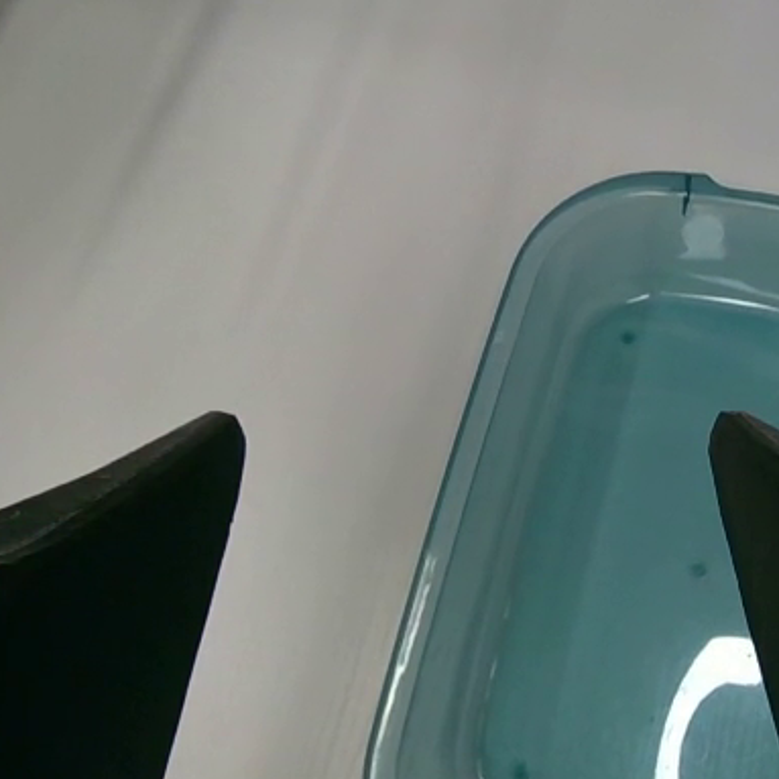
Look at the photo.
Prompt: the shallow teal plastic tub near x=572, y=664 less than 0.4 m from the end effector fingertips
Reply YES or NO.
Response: YES

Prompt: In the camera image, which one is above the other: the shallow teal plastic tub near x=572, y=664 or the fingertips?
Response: the fingertips

